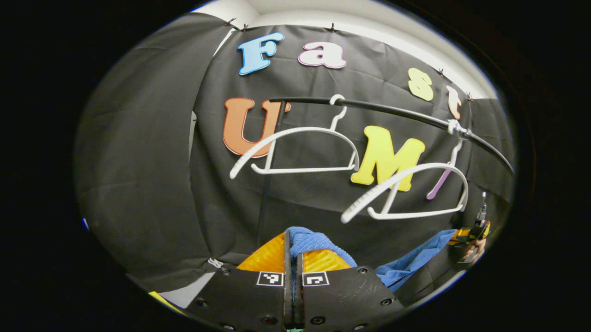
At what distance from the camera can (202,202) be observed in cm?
70.2

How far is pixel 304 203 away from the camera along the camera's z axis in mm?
634

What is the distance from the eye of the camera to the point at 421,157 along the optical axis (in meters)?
0.490

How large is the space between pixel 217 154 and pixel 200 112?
0.263 m

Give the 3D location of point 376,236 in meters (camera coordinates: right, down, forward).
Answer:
(0.454, 0.433, 0.653)

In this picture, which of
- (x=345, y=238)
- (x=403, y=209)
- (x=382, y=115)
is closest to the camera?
(x=382, y=115)

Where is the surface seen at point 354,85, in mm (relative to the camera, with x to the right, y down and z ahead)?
(249, -391, 486)

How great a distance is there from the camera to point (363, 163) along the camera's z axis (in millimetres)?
555

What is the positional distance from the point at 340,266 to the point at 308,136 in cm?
53.4

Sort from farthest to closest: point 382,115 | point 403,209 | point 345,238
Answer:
point 345,238, point 403,209, point 382,115

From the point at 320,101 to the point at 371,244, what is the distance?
871mm

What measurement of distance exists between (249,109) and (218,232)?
83.7cm

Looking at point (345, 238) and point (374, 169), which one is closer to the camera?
point (374, 169)

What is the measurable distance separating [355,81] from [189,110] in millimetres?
735

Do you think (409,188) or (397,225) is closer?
(409,188)

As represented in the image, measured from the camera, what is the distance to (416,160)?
495 millimetres

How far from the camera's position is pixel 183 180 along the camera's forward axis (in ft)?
1.788

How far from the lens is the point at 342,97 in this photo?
24.5 centimetres

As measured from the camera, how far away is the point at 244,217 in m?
0.706

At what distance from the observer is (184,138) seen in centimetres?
51.0

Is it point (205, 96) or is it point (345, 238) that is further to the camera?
point (345, 238)

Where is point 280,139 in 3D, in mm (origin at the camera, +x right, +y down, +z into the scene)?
(-58, -128, 574)

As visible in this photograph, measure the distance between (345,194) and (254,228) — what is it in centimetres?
51.3
